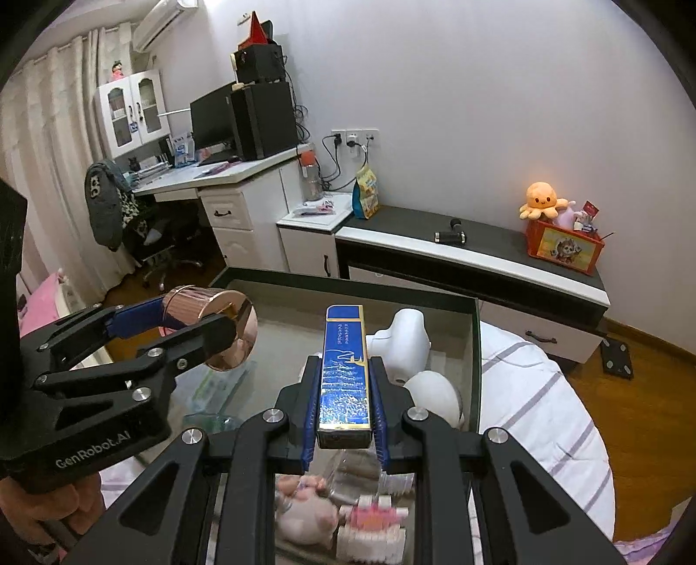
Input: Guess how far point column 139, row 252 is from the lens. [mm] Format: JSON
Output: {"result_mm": 1398}
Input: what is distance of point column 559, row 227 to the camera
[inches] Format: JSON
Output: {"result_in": 28.1}
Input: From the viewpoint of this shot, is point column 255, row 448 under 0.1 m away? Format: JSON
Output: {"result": true}
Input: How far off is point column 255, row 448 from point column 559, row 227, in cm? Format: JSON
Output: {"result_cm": 108.4}
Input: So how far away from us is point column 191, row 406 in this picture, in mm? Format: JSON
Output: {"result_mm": 171}
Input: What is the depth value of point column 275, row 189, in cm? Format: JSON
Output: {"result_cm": 109.9}
